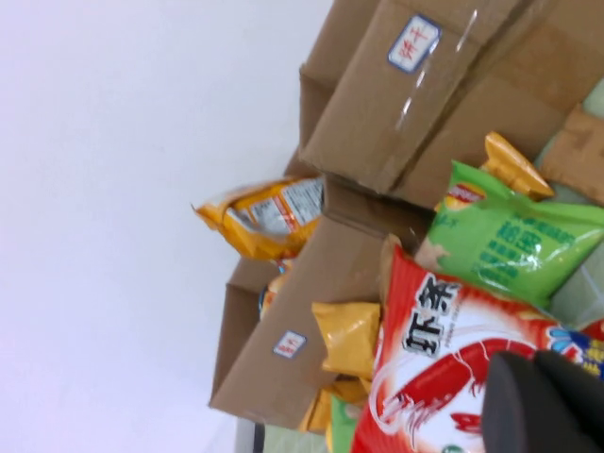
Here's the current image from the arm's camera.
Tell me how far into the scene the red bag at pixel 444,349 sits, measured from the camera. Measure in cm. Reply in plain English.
From the viewpoint of this photo, the red bag at pixel 444,349 is 36.2 centimeters away.
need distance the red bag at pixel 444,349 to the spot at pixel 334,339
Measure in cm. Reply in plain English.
The red bag at pixel 444,349 and the spot at pixel 334,339 sit about 18.2 centimeters from each other.
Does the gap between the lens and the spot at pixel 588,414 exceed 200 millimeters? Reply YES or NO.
NO
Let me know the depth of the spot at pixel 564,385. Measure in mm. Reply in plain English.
Along the camera's viewing axis, the spot at pixel 564,385 is 98 millimeters out.
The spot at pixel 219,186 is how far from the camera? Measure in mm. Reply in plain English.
The spot at pixel 219,186 is at a depth of 726 millimeters.
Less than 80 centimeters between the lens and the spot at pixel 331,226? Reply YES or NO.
YES
